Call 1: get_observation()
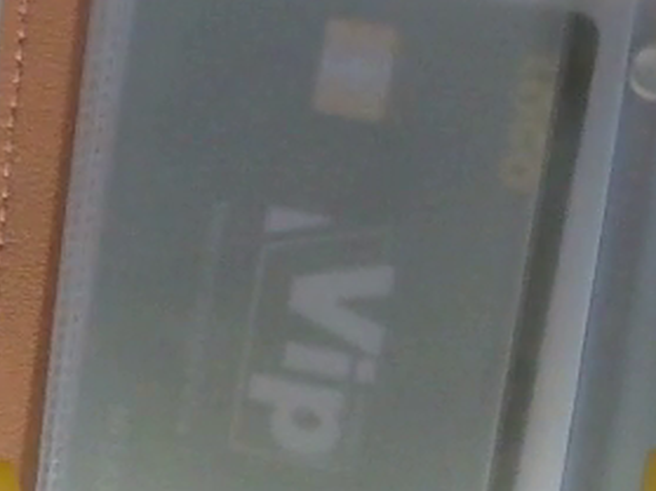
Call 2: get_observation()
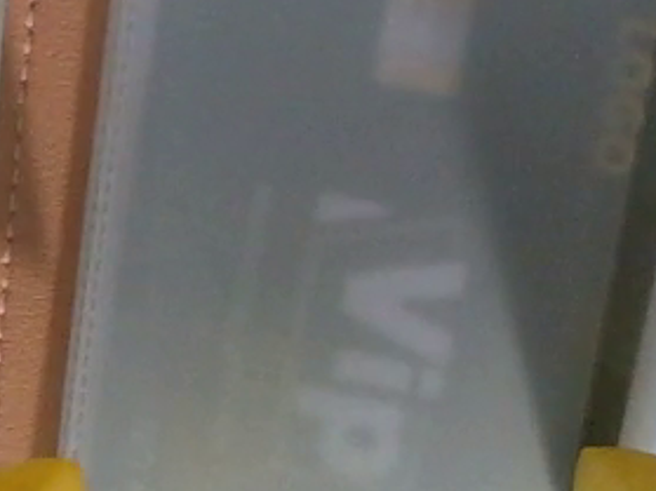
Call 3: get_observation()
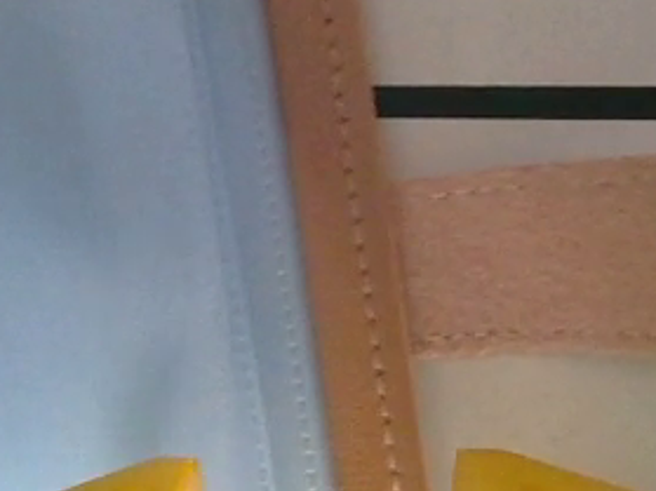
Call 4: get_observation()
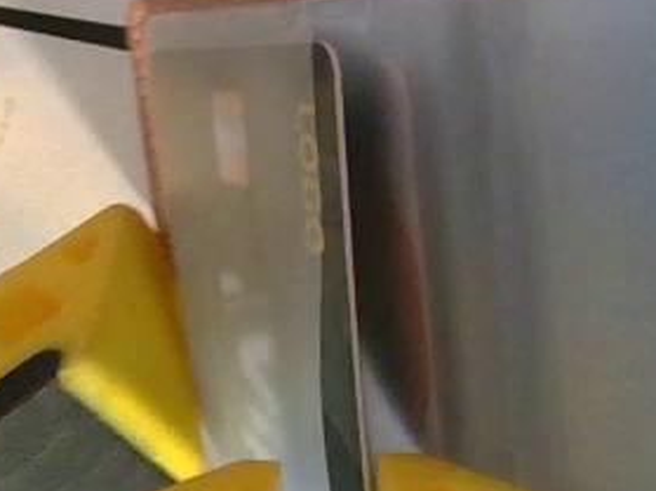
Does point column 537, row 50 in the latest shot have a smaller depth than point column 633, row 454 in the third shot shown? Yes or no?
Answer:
yes
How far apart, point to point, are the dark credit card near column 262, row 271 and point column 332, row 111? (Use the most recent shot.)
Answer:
2.7 cm
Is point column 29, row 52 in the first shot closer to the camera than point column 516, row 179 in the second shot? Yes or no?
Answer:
no
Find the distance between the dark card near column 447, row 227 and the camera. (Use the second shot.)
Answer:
9.7 cm
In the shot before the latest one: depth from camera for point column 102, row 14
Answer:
11.1 cm
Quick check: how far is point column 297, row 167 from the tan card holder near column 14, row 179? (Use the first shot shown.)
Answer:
3.8 cm
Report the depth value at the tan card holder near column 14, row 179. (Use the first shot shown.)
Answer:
11.9 cm
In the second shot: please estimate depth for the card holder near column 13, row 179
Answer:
10.7 cm
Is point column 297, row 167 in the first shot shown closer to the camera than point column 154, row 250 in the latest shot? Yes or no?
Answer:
yes
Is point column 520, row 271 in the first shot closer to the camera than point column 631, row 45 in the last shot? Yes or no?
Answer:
no
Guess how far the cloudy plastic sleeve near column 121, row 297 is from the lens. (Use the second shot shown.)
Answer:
10.4 cm
